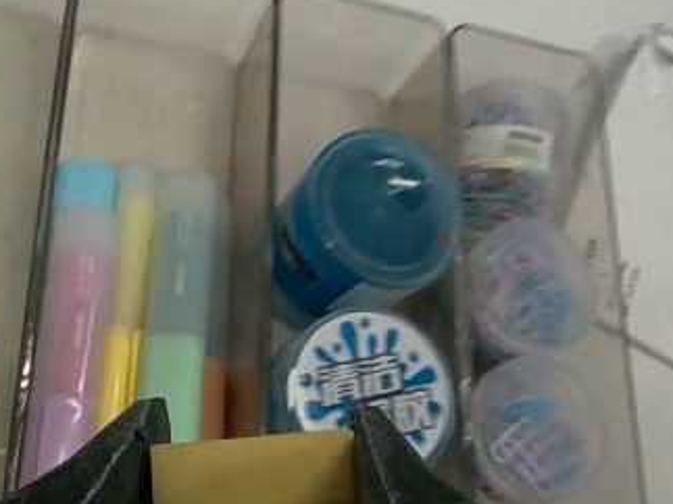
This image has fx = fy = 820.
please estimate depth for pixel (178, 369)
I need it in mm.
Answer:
293 mm
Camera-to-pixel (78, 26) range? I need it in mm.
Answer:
367 mm
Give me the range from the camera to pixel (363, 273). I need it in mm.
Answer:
297 mm
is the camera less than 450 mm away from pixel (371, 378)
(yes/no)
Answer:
yes
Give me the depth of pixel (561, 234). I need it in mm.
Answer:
360 mm
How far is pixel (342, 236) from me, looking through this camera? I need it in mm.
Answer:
299 mm
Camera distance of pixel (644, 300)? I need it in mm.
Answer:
437 mm
